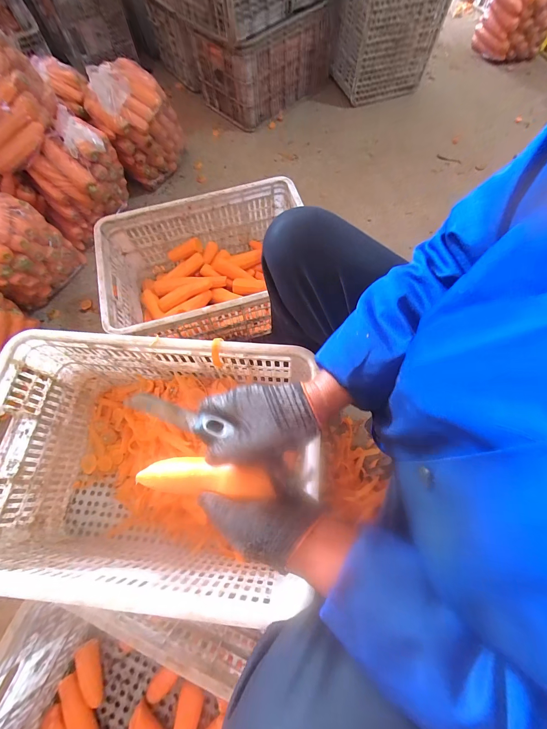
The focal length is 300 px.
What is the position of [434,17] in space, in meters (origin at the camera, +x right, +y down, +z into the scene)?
(0.599, -1.295, 1.117)

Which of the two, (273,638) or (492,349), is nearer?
(492,349)

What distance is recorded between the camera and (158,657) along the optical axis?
1.399 feet

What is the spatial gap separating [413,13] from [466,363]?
5.613ft

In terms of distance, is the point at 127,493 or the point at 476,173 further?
the point at 476,173

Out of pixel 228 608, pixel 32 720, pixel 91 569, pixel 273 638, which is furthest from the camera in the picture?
pixel 32 720

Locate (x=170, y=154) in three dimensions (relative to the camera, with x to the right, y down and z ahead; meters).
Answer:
(-0.410, -0.832, 1.189)

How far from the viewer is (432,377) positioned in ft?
0.770

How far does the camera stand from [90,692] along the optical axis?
2.039ft

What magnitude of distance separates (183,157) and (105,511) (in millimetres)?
1320

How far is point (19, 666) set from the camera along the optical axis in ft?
1.616

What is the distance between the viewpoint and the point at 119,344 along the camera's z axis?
0.585 metres

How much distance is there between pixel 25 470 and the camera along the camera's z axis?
63.0 centimetres

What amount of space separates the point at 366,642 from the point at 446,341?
24.5cm

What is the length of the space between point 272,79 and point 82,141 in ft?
2.912

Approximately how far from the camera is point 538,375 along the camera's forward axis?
16.6cm

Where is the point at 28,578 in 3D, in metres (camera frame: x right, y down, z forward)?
(-0.374, 0.327, 0.456)

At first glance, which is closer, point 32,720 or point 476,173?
point 32,720

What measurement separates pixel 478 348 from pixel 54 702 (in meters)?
1.007

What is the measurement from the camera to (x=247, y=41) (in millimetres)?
1172

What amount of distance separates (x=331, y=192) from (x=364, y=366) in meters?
1.190

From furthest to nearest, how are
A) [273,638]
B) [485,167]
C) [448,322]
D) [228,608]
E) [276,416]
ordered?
[485,167] > [228,608] > [273,638] > [276,416] > [448,322]

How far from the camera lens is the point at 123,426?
0.780 meters
